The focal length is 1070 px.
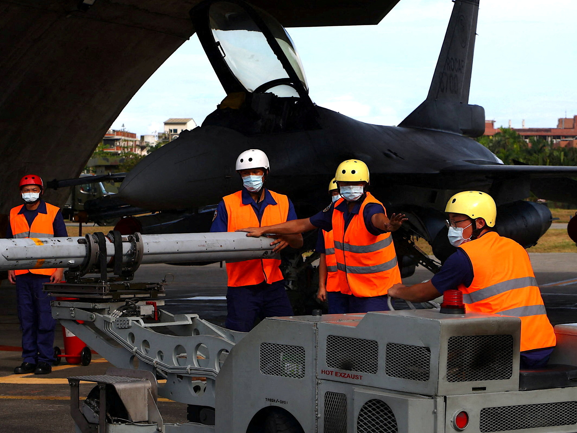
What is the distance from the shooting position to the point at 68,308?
742cm

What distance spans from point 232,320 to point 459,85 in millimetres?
14760

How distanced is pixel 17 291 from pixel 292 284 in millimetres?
4824

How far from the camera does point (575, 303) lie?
19.1m

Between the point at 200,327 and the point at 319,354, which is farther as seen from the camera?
the point at 200,327

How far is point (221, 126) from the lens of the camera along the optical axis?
13.7 metres

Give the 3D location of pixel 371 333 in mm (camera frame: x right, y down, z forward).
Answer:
(429, 608, 5620)

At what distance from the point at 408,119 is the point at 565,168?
4233 mm

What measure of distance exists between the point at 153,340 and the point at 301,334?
150 cm

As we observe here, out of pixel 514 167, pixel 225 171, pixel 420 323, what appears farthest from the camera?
pixel 514 167

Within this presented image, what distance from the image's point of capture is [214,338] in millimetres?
6950

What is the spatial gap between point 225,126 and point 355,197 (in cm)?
562

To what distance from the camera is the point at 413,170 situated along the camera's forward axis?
1594 cm

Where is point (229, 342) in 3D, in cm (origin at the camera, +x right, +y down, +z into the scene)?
(-39, 82, 699)

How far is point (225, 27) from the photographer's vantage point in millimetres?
13503

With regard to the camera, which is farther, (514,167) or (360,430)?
(514,167)

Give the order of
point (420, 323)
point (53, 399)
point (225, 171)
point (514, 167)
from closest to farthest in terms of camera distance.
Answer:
point (420, 323) → point (53, 399) → point (225, 171) → point (514, 167)

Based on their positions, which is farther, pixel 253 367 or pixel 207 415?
pixel 207 415

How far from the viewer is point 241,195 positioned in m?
8.72

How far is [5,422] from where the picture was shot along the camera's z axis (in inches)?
331

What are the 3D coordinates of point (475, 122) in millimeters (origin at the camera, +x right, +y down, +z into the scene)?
(3791, -1898, 21939)

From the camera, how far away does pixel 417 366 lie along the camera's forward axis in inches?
213

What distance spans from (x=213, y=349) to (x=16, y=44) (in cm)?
1435
